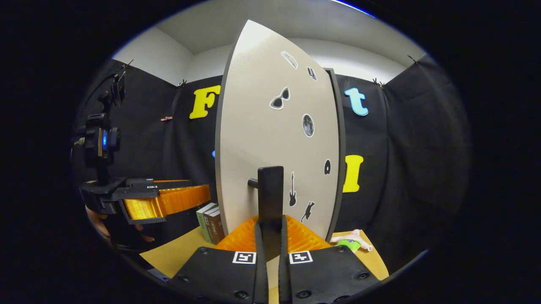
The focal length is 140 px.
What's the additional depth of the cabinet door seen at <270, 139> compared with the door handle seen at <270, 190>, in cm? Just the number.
4.3
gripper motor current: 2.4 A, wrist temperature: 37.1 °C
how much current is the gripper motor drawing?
2.4 A
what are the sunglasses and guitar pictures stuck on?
the pale door panel
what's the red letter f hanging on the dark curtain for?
the letter f on the curtain is actually yellow, and the photo doesn't show what it's for.
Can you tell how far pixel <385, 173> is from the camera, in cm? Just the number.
77.2
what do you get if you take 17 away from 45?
45 minus 17 is 28.
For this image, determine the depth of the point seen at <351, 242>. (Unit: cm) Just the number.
45.7
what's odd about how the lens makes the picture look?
strong fisheye curving with black edges
